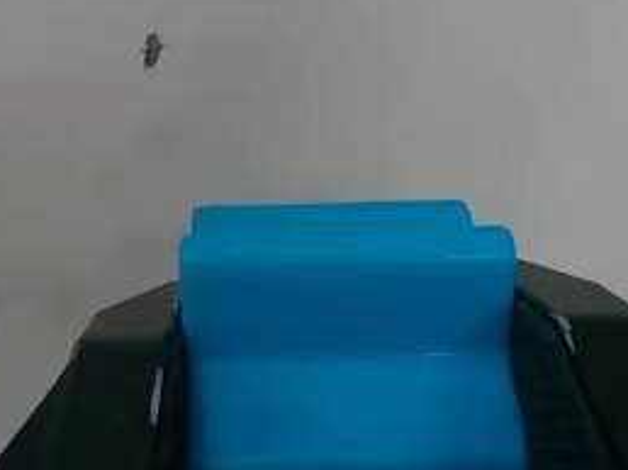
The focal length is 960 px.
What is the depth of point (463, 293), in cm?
8.2
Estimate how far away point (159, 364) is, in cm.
7.3
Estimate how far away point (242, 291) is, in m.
0.081
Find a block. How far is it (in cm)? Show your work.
Position in the image: (351, 361)
Endpoints: (191, 371), (510, 360)
Size in the image = sqrt((510 - 191)^2 + (371 - 360)^2) = 319 px
Physical size: about 2.8 cm
Depth = focal length * physical size / size in the image = 960 * 2.8 / 319 = 8.4 cm
